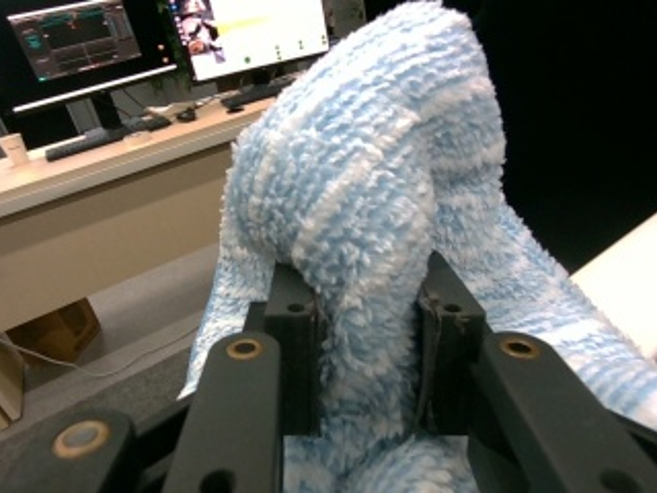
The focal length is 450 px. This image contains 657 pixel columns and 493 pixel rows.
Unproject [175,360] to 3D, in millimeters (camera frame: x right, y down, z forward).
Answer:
(-551, 410, 1592)

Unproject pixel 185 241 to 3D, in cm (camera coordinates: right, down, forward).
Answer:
(-50.4, -1.8, 156.5)

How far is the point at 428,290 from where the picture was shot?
8.7cm

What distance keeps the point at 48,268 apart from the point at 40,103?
0.603 metres

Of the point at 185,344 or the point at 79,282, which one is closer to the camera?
the point at 79,282

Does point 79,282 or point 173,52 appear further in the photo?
point 173,52

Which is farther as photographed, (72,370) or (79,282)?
(72,370)

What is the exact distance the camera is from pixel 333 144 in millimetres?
89

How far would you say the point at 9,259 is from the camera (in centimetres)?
128.7

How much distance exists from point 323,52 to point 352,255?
1.995 m

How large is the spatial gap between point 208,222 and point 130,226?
0.262m

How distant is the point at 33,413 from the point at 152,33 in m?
1.406

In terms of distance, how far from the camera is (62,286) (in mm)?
1396

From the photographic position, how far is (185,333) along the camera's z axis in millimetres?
1719

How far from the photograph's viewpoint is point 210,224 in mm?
1592

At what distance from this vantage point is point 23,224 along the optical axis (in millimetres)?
1277

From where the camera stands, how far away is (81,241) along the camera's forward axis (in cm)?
137.7

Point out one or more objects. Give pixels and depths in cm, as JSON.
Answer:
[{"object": "fluffy blue-and-white cloth", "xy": [380, 206], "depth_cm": 8.6}]
